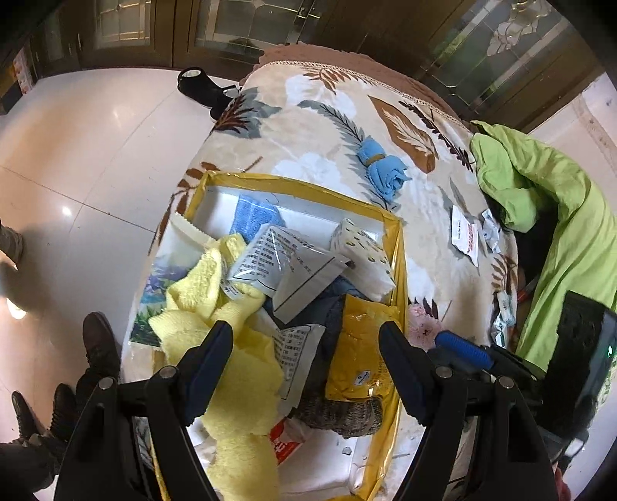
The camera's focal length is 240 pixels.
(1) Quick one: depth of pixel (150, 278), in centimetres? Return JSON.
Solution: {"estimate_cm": 11.8}
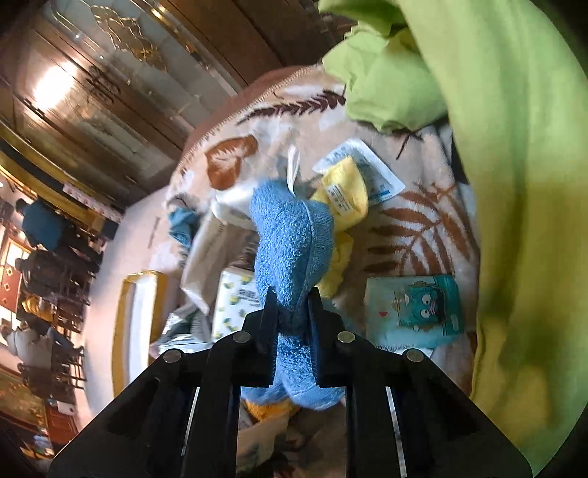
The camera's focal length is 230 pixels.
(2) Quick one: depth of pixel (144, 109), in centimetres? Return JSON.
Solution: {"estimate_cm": 91.3}
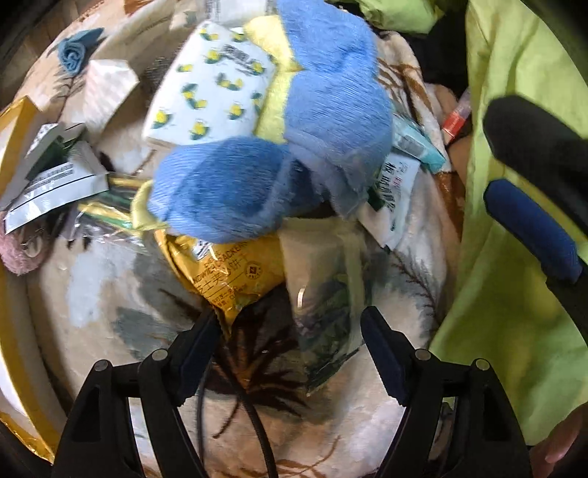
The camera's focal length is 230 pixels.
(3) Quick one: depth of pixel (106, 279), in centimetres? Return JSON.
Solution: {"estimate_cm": 9.8}
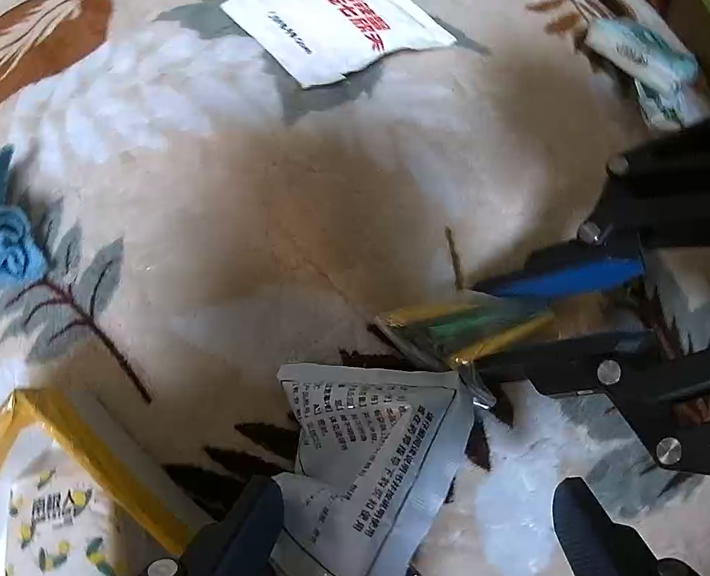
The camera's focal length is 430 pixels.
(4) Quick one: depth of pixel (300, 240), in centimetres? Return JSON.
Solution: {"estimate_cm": 14.8}
